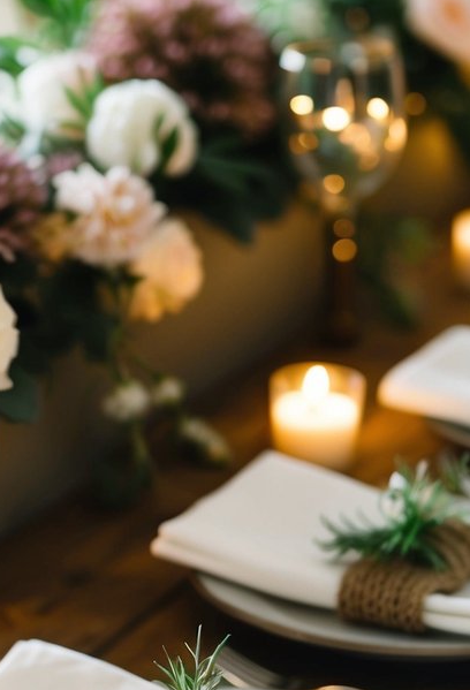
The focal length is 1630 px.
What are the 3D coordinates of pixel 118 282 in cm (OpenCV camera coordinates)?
(-11, -6, 149)

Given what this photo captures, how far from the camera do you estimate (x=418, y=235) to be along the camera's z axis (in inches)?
77.7

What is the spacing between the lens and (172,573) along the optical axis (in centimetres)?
140

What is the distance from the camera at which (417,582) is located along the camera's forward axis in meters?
1.23

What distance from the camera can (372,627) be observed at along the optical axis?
1237mm

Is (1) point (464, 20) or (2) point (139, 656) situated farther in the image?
(1) point (464, 20)

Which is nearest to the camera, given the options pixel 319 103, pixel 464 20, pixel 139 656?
pixel 139 656

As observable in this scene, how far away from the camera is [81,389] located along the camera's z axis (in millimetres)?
1582

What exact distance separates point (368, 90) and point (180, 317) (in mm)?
311

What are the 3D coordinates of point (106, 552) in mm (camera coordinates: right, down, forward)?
(-114, 184, 1444)

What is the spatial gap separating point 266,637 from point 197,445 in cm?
36

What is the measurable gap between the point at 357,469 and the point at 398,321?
0.39 m

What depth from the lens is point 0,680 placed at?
3.47 feet

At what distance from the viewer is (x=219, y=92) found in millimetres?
1803

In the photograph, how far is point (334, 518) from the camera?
4.48 feet

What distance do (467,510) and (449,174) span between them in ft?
3.56

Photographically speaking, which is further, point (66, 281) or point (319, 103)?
point (319, 103)

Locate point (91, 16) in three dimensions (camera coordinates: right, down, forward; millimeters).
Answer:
(-154, -352, 1796)

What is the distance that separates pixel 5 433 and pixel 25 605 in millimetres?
188

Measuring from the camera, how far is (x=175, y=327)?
1746 mm

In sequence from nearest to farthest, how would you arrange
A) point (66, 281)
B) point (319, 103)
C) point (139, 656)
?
point (139, 656) < point (66, 281) < point (319, 103)

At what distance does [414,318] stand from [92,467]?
524mm

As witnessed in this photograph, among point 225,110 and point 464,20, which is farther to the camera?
point 464,20
